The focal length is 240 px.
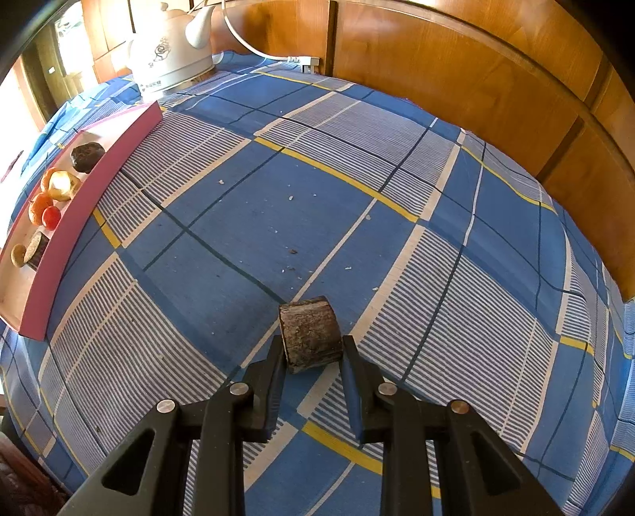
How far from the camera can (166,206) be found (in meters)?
0.164

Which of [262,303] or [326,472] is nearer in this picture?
[326,472]

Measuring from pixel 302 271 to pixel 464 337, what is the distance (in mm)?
114

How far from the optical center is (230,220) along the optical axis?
6.33 inches

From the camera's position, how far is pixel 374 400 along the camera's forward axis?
0.074 meters

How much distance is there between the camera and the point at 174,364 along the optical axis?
117 mm

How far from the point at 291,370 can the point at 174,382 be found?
7.0 cm

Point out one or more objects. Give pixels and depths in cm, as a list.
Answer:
- brown stub [310, 334]: 10.6 cm

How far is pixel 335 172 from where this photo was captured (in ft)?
0.608

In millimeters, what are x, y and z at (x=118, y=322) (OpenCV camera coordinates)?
(-128, 30, 122)

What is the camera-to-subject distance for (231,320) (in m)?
0.131

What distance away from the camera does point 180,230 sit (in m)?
0.155

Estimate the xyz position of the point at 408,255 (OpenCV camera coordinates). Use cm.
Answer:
(6.5, -1.5, 15.5)

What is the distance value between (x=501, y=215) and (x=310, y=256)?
0.193 m

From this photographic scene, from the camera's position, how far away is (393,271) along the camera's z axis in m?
0.150

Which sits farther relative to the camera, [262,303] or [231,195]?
[231,195]

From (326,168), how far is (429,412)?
183mm

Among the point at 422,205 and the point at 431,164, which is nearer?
the point at 422,205
